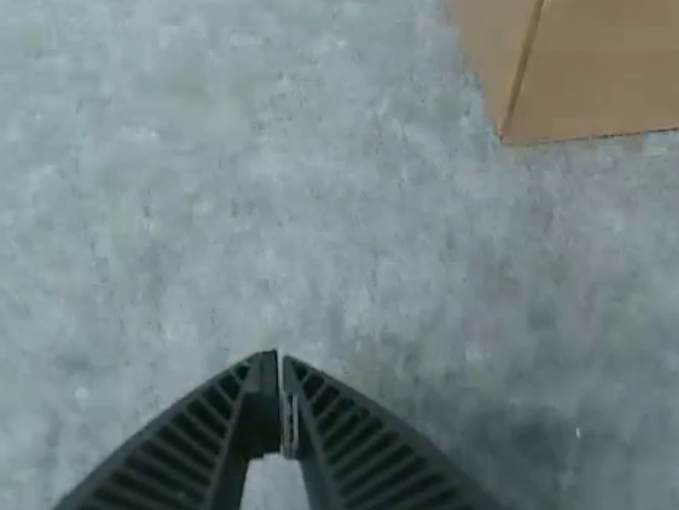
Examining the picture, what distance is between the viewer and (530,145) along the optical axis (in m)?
0.243

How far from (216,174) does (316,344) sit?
7.8 cm

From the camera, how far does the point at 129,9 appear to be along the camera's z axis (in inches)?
11.41

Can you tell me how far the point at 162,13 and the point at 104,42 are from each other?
0.095 ft

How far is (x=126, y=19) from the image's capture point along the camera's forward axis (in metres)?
0.286

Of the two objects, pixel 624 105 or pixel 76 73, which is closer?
pixel 624 105

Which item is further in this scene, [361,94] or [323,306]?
[361,94]

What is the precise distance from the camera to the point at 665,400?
0.625 feet

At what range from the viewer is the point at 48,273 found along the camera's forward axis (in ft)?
0.710

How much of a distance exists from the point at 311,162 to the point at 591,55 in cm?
9.9

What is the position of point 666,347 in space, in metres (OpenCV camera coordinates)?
(0.098, 0.028, 0.200)

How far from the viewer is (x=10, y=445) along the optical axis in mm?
186

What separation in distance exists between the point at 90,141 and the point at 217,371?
0.363ft

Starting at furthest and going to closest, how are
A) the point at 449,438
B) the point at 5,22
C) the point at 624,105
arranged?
the point at 5,22, the point at 624,105, the point at 449,438

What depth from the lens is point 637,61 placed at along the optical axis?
214mm

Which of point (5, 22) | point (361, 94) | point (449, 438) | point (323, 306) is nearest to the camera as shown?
point (449, 438)

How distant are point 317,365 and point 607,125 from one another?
13.6 cm

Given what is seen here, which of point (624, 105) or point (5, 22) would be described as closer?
point (624, 105)

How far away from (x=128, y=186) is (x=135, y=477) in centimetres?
16.1

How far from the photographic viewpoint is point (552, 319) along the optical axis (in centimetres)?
20.5

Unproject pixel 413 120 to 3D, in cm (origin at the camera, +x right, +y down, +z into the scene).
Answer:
(2.8, -5.1, 25.1)

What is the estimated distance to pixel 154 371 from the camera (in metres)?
0.197

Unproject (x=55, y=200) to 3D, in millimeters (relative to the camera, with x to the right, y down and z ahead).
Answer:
(-102, -20, 233)
